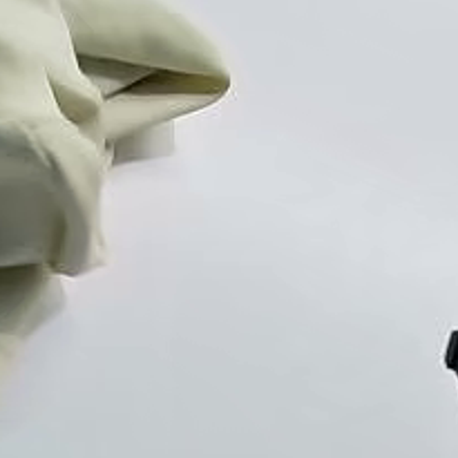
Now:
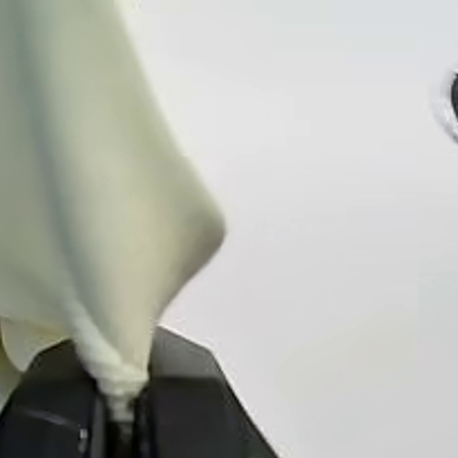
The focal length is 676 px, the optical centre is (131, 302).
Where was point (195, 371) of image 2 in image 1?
on the gripper
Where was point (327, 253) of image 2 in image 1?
[406, 456]
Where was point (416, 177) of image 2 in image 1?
out of view
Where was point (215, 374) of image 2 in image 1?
on the gripper
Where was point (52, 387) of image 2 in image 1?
on the gripper
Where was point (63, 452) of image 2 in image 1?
on the gripper
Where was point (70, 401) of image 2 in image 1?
on the gripper
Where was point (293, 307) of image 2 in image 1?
out of view
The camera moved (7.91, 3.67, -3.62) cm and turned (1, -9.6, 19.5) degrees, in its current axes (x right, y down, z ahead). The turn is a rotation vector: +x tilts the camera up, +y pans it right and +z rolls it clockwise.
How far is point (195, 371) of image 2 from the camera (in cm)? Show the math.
In image 1: it moves with the camera, so can't triangulate
Depth ≈ 7.6 cm
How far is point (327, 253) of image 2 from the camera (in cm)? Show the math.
In image 1: (406, 456)
Lens distortion: small
With the camera's turn undone = (406, 456) rotated by (-1, 9.6, -19.5) degrees = (591, 352)
Disparity in x = 591 - 327 = 264 px
Pixels from centre = 591 - 131 = 460 px
Depth = (focal length * move right - pixels from centre * move ahead) / disparity = (676 * 7.91 - 460 * (-3.62)) / 264 = (5347.16 - (-1665.2)) / 264 = 7012.36 / 264 = 26.6 cm
